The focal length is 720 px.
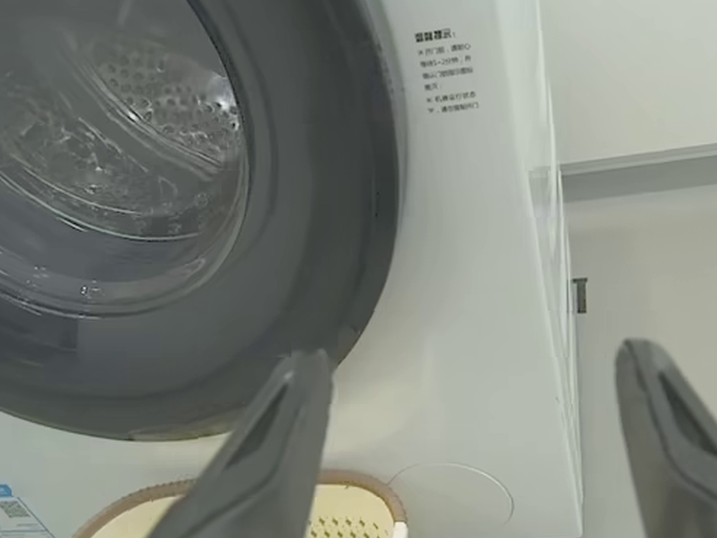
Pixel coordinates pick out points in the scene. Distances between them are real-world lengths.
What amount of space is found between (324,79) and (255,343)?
190mm

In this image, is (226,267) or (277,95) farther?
(226,267)

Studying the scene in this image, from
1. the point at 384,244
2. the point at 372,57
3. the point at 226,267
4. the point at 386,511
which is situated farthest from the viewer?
the point at 386,511

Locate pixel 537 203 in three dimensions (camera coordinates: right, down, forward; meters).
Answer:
(0.112, -0.041, 0.443)

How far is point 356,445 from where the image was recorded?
572 mm

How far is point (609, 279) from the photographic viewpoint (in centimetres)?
92.1

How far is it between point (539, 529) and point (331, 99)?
0.41 m

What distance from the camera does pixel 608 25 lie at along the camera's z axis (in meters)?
0.95

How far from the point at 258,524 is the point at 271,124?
0.34 metres

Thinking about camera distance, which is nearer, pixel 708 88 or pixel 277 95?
pixel 277 95

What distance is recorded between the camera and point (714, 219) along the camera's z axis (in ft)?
3.19

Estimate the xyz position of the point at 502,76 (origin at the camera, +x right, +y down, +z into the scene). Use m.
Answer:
(0.076, -0.103, 0.380)

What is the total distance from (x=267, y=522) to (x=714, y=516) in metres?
0.05

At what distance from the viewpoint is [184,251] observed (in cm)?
53.3

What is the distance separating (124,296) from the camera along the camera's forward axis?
1.811ft

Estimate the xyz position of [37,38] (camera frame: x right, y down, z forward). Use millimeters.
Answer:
(-199, -145, 488)

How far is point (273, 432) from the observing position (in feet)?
0.30

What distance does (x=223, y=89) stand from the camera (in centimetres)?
47.2

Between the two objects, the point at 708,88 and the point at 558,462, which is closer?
the point at 558,462

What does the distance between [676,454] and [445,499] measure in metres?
0.53

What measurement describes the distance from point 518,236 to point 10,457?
496 mm

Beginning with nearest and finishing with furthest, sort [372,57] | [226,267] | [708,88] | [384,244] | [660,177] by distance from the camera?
[372,57] → [384,244] → [226,267] → [708,88] → [660,177]

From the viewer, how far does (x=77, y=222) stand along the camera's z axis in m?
0.56
